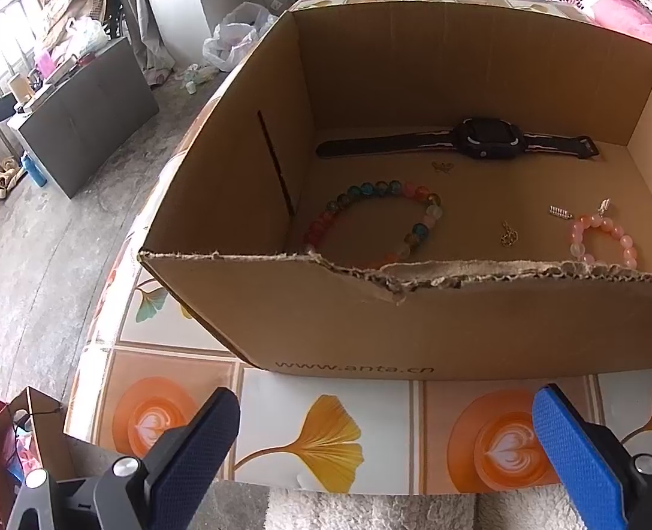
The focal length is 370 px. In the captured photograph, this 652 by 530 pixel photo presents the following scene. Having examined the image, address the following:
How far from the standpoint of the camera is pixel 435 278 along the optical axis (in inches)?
3.62

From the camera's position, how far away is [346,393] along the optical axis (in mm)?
185

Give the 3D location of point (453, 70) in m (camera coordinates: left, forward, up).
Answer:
(-0.092, 0.245, 0.154)

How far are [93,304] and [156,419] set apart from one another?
91.2 cm

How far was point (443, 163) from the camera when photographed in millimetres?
265

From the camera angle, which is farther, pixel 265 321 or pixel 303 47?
pixel 303 47

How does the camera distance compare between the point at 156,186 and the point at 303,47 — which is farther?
the point at 156,186

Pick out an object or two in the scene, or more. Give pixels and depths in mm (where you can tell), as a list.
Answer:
- cardboard box (505, 328): 111 mm
- black watch (460, 139): 262 mm
- pink bead bracelet (604, 241)
- small gold charm (508, 235): 219 mm
- multicoloured bead bracelet (376, 223)

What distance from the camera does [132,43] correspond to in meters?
1.471

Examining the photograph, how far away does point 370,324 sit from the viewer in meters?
0.121

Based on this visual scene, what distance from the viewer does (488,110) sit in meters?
0.267

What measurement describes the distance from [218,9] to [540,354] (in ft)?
6.562

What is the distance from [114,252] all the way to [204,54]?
1.057 meters

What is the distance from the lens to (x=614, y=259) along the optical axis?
19.4 centimetres

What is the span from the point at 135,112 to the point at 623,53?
5.378 ft

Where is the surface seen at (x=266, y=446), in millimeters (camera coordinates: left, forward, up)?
(34, 176, -94)

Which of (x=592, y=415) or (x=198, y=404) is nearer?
(x=592, y=415)

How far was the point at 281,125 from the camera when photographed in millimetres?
225
